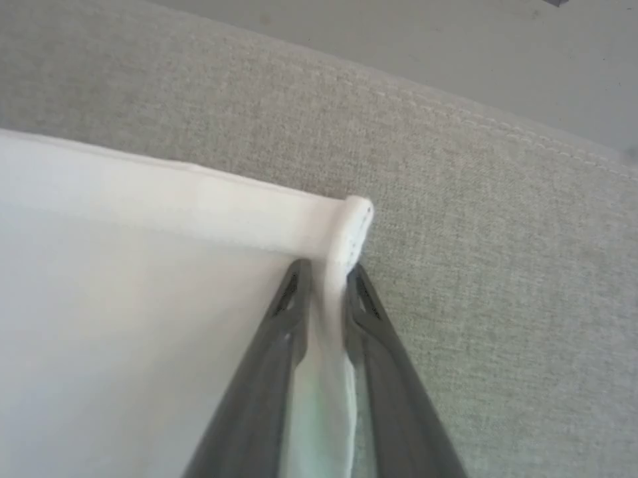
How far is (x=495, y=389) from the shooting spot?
0.113 meters

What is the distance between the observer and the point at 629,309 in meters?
0.126

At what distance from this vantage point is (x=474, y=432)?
0.110 metres

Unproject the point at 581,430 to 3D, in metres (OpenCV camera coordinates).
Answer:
(0.094, 0.069, 0.115)

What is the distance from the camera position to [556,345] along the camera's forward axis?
119 mm

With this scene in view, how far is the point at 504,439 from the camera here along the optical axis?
110mm

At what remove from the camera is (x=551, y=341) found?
0.119 meters

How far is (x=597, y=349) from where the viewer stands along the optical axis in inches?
4.78

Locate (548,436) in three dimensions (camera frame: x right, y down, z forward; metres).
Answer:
(0.080, 0.069, 0.113)

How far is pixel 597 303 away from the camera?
12.4 centimetres

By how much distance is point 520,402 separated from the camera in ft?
0.372
